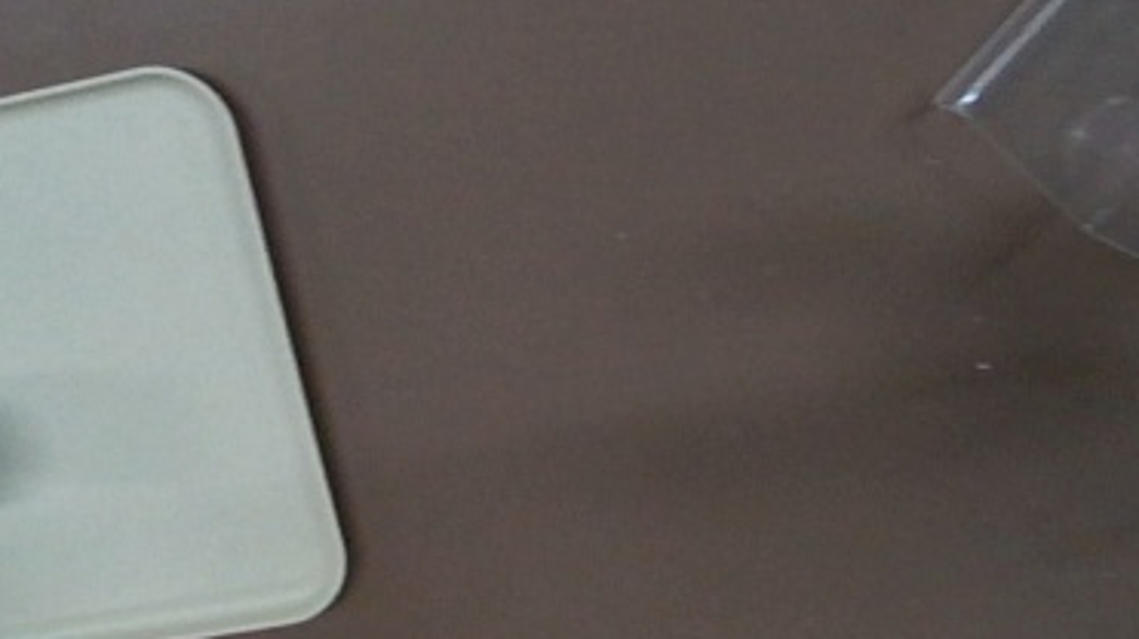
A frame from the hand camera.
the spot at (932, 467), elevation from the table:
0.000 m
